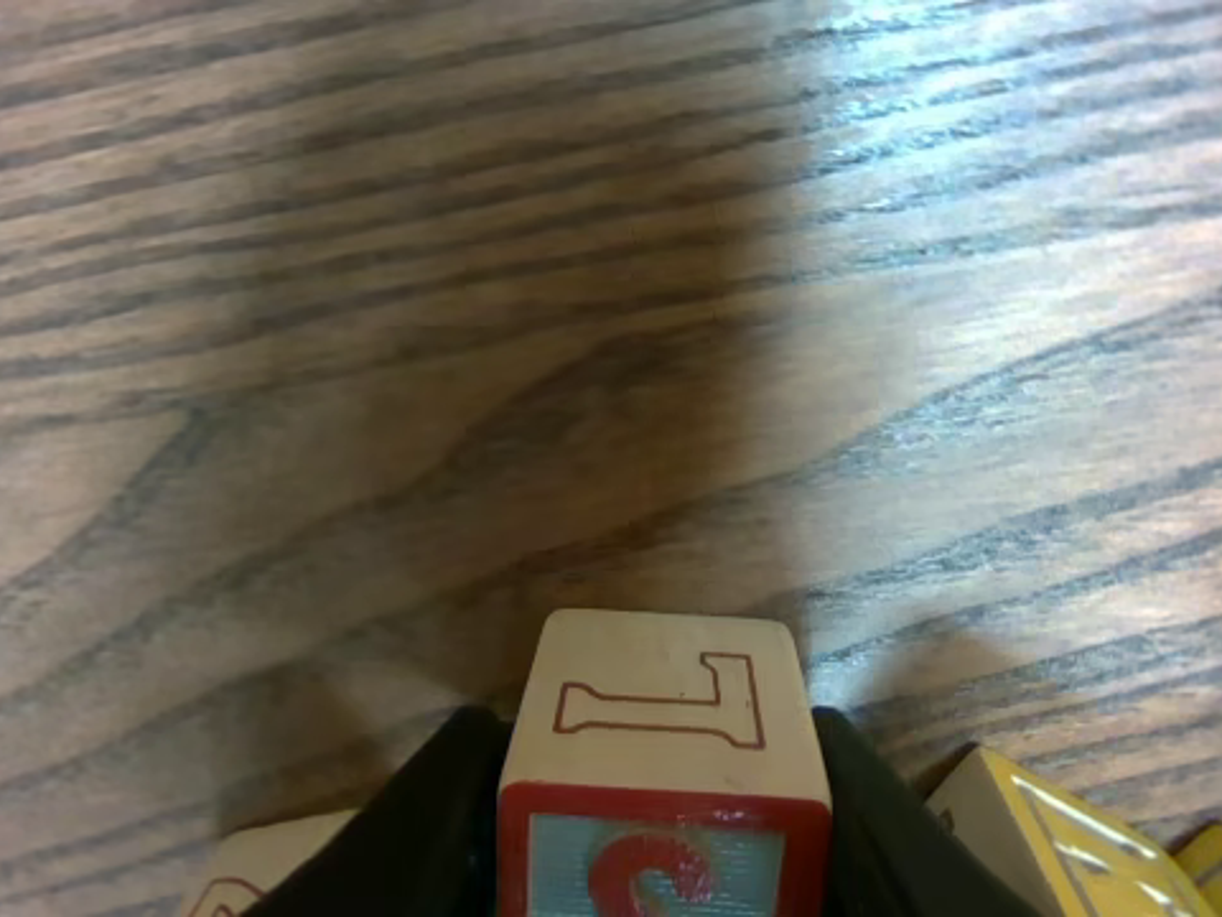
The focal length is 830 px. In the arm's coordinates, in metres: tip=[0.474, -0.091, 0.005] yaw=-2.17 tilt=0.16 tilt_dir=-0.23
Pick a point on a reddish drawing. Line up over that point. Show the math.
Reddish drawing: pixel (721, 714)
Going straight down, the gripper lands at: (622, 752)
Gap right in the image ≈ 0.010 m
Gap up in the image ≈ 0.013 m
Image right, in the arm's axes = (cos(yaw), sin(yaw)) = (cos(-2.17), sin(-2.17)) = (-0.564, -0.826)
Image up, in the arm's axes = (-sin(yaw), cos(yaw)) = (0.826, -0.564)
Move = gap right × image right + gap up × image up = 0.010 × (-0.564, -0.826) + 0.013 × (0.826, -0.564) = (0.005, -0.016) m
Goal = tip + move = (0.474, -0.091) + (0.005, -0.016) = (0.479, -0.107) m
Distance to move = √(0.005² + (-0.016)²) = 0.017 m
Lined up to begin with (within 0.02 m)? 0.017 < 0.02, so yes
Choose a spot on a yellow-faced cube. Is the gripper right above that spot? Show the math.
Yellow-faced cube: pixel (1220, 864)
Going straight down, the gripper lands at: (622, 752)
Gap right in the image ≈ 0.074 m
Gap up in the image ≈ -0.017 m
Image right, in the arm's axes = (cos(yaw), sin(yaw)) = (cos(-2.17), sin(-2.17)) = (-0.564, -0.826)
Image up, in the arm's axes = (-sin(yaw), cos(yaw)) = (0.826, -0.564)
Move = gap right × image right + gap up × image up = 0.074 × (-0.564, -0.826) + (-0.017) × (0.826, -0.564) = (-0.056, -0.052) m
Goal = tip + move = (0.474, -0.091) + (-0.056, -0.052) = (0.418, -0.143) m
Distance to move = √((-0.056)² + (-0.052)²) = 0.076 m
Lined up (within 0.02 m)? 0.076 ≥ 0.02, so no
